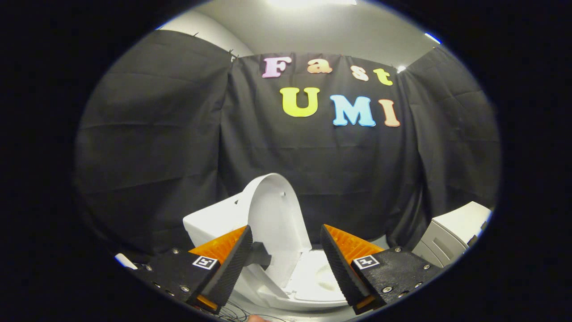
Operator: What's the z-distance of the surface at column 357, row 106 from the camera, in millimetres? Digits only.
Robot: 1016
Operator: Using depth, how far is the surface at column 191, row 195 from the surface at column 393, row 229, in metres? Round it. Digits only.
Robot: 1.62
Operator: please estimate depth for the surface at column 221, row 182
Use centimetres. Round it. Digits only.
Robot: 102
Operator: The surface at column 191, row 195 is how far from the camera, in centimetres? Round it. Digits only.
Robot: 79
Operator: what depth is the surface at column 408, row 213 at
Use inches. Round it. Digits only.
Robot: 34
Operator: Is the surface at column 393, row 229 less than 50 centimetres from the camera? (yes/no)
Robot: no
